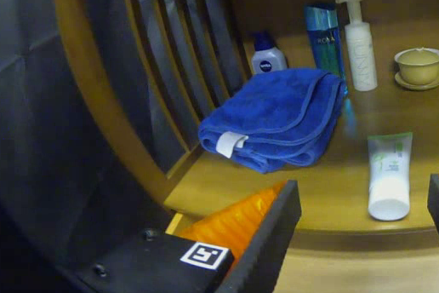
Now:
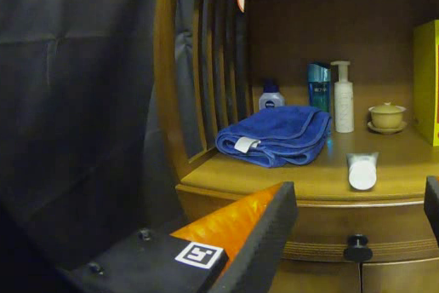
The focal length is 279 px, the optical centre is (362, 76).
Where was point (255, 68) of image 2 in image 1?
[241, 21]
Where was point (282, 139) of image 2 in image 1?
[273, 133]
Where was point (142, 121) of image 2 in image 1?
[142, 99]
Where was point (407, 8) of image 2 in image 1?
out of view
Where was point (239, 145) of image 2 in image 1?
[221, 146]
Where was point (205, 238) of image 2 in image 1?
on the gripper
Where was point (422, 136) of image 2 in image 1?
out of view
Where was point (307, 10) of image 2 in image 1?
out of view
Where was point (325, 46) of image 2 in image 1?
out of view
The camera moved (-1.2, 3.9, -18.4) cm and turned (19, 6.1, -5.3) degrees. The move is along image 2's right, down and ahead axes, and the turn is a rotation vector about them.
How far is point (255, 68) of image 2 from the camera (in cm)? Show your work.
Match in image 1: (241, 21)
Lens distortion: too large to triangulate
Depth by eye ≈ 67.0 cm
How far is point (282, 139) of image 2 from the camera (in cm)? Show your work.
Match in image 1: (273, 133)
Lens distortion: too large to triangulate
Depth by eye ≈ 44.1 cm
